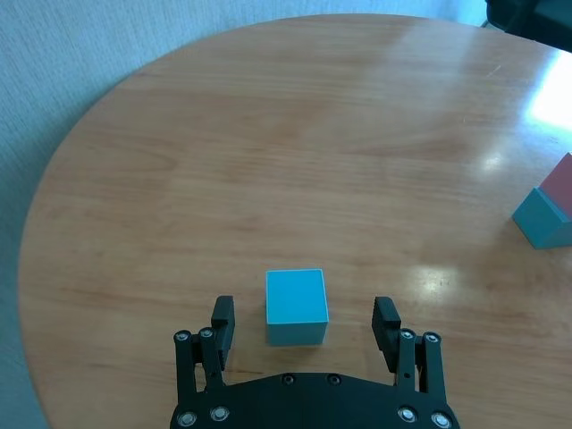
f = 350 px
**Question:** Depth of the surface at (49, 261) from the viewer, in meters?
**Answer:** ~0.229 m

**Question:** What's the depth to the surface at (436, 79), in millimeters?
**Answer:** ~374 mm

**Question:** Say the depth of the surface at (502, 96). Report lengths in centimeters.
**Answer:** ~35.4 cm

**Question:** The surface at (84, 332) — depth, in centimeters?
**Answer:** ~19.8 cm

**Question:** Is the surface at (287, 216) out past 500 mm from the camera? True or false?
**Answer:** False

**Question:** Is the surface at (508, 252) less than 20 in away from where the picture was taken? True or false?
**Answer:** True

